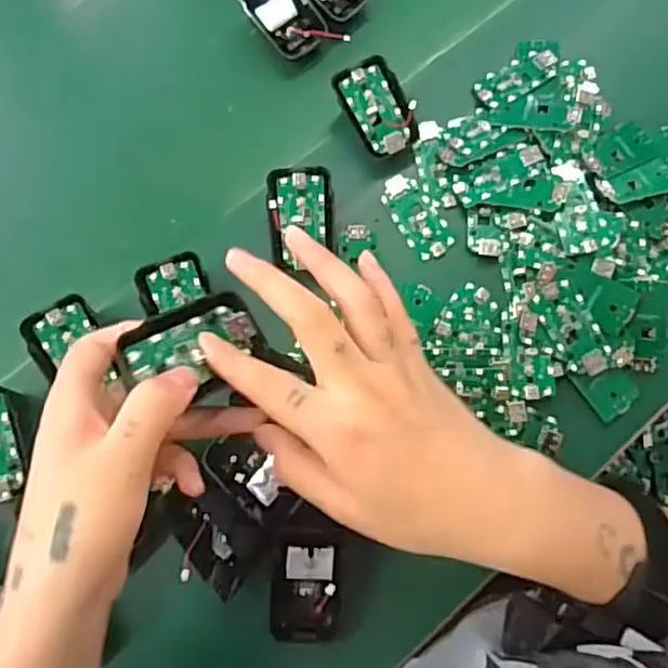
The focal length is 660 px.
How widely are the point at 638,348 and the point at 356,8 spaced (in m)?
0.331

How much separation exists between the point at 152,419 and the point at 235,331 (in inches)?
2.79

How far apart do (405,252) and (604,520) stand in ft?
0.726

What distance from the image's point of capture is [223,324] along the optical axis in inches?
13.41

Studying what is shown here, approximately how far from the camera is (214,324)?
339 millimetres

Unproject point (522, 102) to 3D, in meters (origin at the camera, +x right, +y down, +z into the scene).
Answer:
(0.140, -0.173, 0.463)

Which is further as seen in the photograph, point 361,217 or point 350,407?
point 361,217

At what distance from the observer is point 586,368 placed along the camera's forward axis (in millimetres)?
435

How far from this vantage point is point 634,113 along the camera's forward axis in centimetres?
47.4

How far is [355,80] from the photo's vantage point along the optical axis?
17.85 inches

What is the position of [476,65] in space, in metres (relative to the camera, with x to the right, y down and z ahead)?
(0.116, -0.217, 0.501)

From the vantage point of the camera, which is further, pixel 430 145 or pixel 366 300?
pixel 430 145

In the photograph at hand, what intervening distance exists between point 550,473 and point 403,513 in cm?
7.5

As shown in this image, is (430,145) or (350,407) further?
(430,145)

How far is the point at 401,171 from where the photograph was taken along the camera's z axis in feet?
1.542

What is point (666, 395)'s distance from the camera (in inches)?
17.26

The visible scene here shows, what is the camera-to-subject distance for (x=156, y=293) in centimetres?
43.6

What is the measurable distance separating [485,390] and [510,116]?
0.657 ft

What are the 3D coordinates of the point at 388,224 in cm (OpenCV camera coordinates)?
(4.0, -8.1, 46.6)

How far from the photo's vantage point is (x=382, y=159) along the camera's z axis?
47.2 cm

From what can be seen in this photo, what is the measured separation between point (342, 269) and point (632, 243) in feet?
0.786
